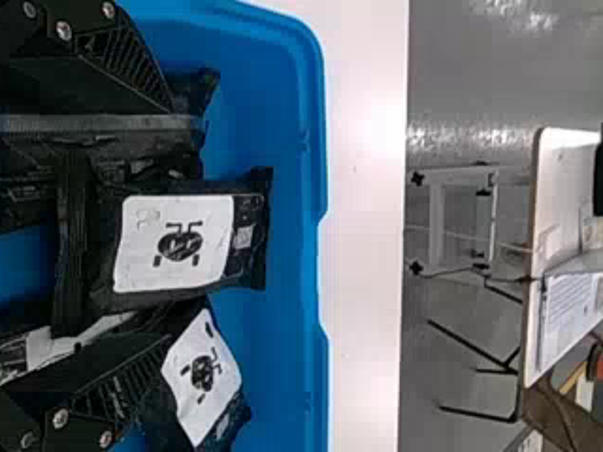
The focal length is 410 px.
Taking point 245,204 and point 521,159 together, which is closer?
point 245,204

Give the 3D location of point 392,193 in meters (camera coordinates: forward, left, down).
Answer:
(0.430, -0.097, -0.035)

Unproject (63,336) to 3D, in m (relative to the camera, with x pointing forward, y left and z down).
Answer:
(0.207, 0.119, 0.055)

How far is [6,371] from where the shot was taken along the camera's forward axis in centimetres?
19.6

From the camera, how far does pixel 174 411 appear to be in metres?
0.237

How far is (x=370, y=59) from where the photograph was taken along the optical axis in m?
0.383

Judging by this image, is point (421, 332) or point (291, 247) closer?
point (291, 247)

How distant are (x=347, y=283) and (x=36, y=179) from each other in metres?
0.277

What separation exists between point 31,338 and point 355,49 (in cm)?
32.7

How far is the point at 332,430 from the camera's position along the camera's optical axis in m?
0.416

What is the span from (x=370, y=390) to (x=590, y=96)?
3619mm

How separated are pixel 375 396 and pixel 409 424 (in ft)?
5.683

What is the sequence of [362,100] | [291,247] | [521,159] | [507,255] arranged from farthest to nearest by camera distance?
1. [521,159]
2. [507,255]
3. [362,100]
4. [291,247]

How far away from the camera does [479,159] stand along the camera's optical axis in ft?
7.006

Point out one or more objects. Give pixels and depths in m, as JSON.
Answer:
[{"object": "white-labelled packet", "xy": [172, 243], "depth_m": 0.224}]

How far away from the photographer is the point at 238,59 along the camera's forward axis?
0.252 m

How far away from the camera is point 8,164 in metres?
0.198

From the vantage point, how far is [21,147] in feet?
0.647
